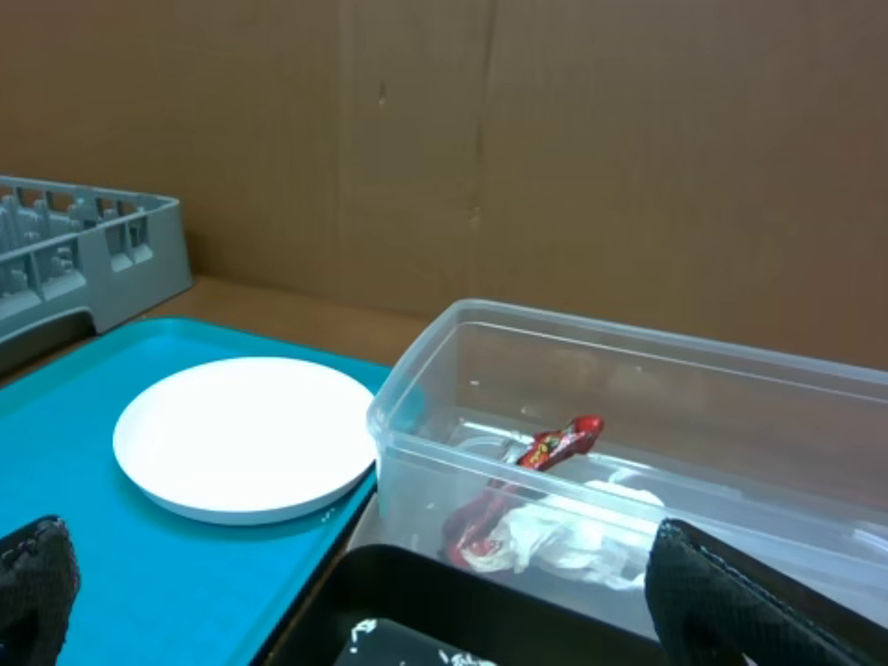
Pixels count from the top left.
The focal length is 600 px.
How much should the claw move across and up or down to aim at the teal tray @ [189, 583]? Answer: 3.6 inches left; 7.1 inches down
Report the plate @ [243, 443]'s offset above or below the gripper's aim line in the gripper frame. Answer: 6.9 inches down
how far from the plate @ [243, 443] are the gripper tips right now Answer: about 13.3 inches
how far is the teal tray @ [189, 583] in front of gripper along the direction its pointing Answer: about 6.3 inches
